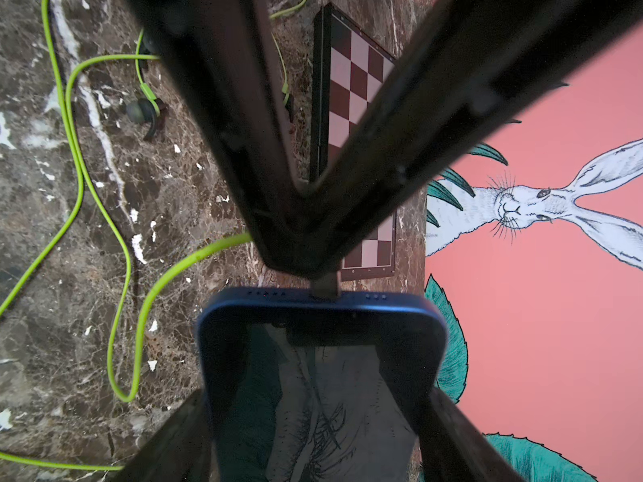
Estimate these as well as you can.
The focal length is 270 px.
How far away does the phone at pixel (322, 310) sit from the point where this was shot? 7.0 cm
Depth of point (135, 121) from the viewer? 19.2 cm
distance camera the earbud at pixel (140, 111) 18.9 cm
Find the distance between point (345, 419) and the camera. 8.5 cm
Measure the straight-line distance from the earbud at pixel (140, 111) to point (112, 380). 18.1 cm
